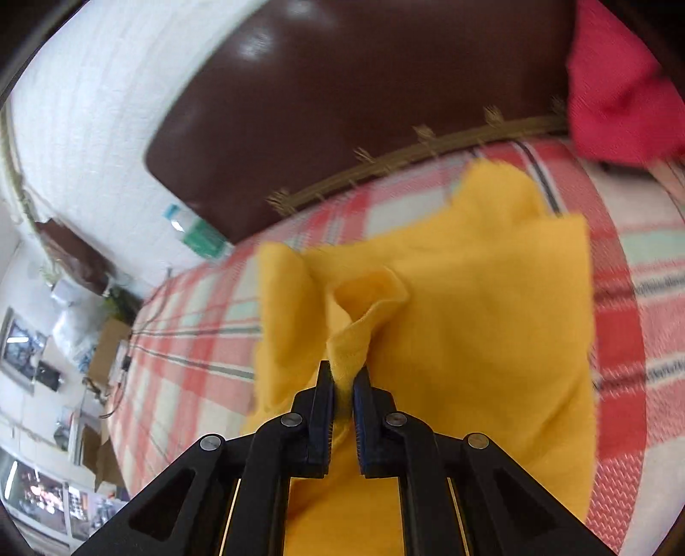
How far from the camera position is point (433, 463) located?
0.176 feet

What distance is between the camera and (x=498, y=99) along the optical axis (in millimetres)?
166

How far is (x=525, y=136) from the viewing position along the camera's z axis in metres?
0.187

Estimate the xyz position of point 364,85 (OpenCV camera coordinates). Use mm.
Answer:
(22, -212, 200)

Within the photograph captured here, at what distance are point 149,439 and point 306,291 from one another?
0.436m

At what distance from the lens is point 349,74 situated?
19.1 cm

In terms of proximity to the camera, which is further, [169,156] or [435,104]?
[169,156]

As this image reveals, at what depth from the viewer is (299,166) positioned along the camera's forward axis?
0.292 m

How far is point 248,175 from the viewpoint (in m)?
0.314

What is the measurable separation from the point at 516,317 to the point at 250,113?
0.320 m

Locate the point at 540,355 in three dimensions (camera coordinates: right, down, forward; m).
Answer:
(0.087, 0.026, 0.091)

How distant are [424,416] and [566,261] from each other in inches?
4.07

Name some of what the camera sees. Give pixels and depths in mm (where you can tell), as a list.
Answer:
- red cloth (616, 94)
- water bottle (197, 233)
- dark brown headboard (342, 107): 222 mm
- yellow garment (471, 325): 116 mm

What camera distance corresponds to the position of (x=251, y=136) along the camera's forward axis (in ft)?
0.864

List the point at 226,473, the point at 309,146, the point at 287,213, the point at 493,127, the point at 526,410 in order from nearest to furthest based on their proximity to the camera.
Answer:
the point at 226,473 < the point at 526,410 < the point at 493,127 < the point at 309,146 < the point at 287,213

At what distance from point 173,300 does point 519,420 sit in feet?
2.221

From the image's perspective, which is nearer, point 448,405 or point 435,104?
point 448,405

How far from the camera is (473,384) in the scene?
0.346 feet
